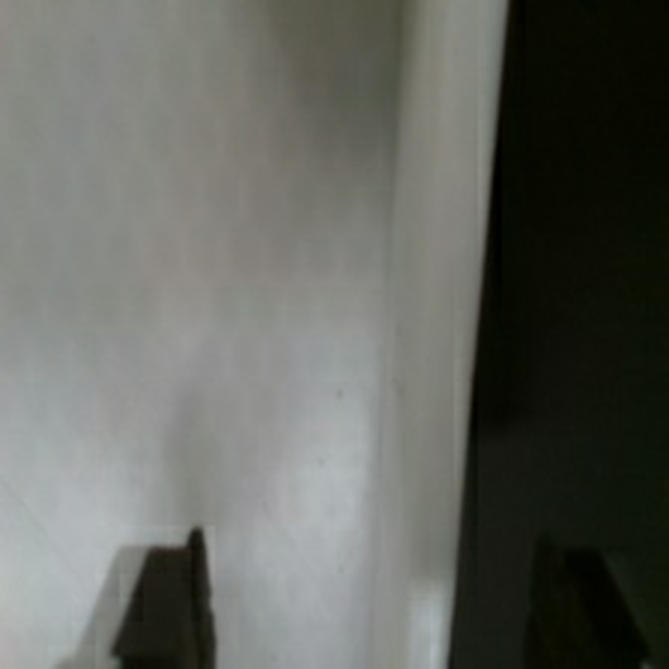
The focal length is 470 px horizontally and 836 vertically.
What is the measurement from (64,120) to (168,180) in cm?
1.9

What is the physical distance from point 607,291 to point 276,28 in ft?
0.245

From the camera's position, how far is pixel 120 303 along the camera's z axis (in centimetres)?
9.2

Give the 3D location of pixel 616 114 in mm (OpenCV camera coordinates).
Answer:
(55, -24, 94)

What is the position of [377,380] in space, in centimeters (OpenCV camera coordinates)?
(0.8, 0.6, 10.0)

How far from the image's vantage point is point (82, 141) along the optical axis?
3.37 inches

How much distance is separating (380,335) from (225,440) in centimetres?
3.5

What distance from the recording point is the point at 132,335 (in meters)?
0.094

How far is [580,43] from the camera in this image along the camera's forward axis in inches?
3.56

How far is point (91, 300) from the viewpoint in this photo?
3.61 inches

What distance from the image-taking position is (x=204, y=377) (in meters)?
0.097

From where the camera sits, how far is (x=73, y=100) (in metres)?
0.084

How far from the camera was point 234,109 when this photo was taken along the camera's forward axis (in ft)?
0.284

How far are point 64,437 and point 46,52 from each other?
42 millimetres

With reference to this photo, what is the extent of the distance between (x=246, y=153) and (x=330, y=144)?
0.016 m

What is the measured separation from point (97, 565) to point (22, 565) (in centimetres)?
1.5

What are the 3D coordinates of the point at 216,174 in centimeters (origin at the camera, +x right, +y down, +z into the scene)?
(-2.3, -1.6, 8.9)

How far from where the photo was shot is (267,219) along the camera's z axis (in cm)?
9.1
